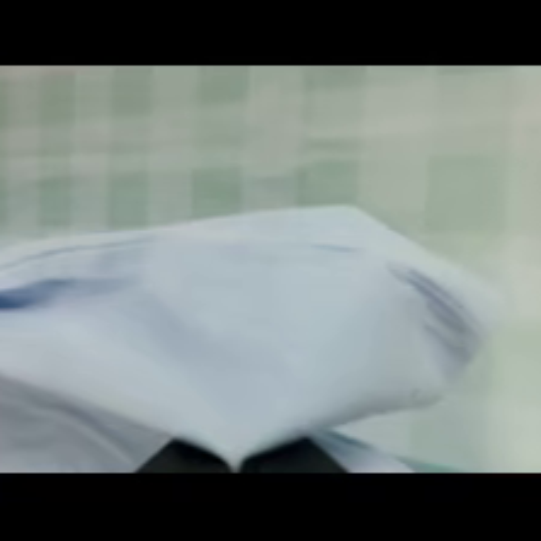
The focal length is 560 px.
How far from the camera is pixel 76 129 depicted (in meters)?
0.44

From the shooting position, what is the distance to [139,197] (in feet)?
1.33

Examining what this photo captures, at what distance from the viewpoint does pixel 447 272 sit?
12.06 inches

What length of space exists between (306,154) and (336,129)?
0.073 ft

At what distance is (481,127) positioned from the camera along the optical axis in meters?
0.30

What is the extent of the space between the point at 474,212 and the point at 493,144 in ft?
0.12

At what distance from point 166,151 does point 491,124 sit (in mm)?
211

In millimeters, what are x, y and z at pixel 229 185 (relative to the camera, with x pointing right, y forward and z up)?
(-27, 371, 56)

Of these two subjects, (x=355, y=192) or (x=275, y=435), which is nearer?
(x=275, y=435)

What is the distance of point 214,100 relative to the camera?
37.9 cm

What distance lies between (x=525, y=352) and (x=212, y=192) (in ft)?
0.69

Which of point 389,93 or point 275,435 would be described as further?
point 389,93

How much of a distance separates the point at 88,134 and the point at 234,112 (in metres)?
0.13

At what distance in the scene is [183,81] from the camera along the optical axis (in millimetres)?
391

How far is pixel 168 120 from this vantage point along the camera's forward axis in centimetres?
39.6

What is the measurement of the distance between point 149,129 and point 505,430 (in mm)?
300

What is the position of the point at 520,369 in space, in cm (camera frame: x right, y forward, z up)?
(12.5, 28.6, -5.0)

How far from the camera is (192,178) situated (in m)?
0.39

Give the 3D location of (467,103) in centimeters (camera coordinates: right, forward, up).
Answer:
(10.2, 30.5, 8.7)

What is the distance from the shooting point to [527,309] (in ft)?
0.94

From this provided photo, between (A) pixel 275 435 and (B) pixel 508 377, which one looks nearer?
(A) pixel 275 435
